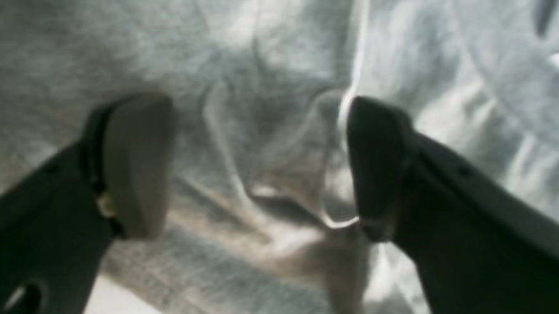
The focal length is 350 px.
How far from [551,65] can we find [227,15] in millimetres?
118

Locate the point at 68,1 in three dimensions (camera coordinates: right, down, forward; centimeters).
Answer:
(-7.8, -5.8, 11.9)

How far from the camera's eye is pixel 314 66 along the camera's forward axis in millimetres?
122

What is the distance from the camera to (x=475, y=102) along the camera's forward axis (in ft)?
0.42

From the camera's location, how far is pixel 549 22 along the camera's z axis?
4.88 inches

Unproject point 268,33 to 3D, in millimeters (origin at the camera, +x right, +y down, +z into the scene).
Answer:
(-4, -45, 122)

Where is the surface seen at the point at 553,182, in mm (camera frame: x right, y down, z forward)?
(102, 9, 135)

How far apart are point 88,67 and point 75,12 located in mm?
21

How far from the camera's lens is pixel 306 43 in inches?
4.77

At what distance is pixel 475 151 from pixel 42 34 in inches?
6.61

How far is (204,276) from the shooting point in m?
0.12

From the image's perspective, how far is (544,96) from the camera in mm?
130

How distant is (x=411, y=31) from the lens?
12.2 cm

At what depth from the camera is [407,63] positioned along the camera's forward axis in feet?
0.41

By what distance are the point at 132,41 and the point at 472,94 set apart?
126 mm

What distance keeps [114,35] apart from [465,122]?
0.440 ft

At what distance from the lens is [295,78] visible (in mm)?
123
